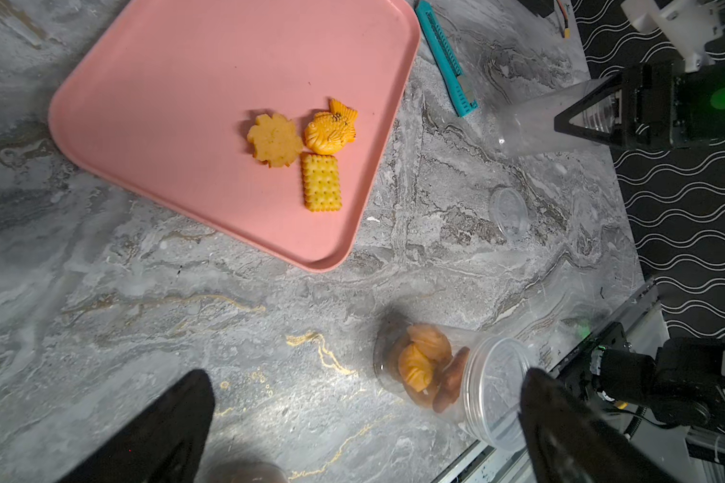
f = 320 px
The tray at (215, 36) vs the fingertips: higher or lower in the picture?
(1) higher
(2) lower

1

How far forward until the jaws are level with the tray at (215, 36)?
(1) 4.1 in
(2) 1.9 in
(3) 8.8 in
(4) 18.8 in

3

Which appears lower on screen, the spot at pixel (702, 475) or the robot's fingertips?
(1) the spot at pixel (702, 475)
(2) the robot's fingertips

1

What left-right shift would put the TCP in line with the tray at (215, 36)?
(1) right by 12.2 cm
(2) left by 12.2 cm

2

